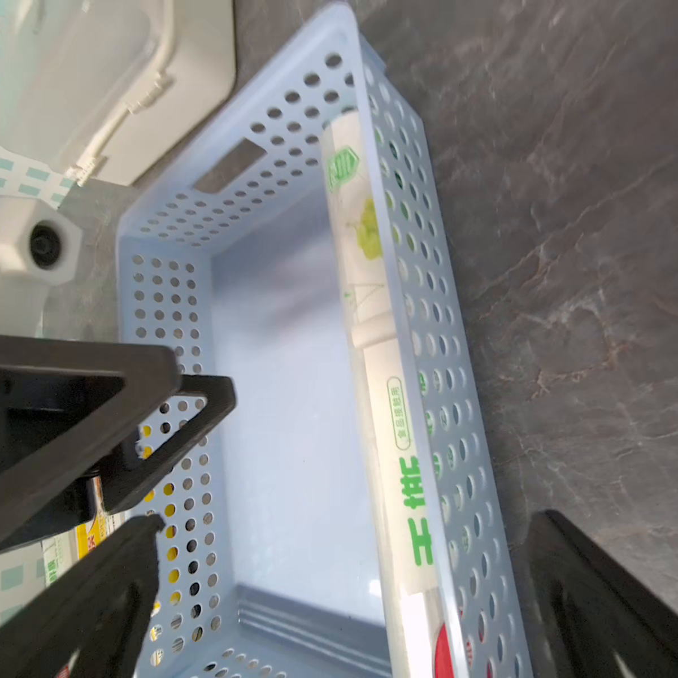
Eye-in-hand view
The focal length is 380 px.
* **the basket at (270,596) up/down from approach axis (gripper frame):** 21.7cm down
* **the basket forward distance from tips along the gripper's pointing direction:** 11.5cm
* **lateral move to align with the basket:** 5.5cm to the left
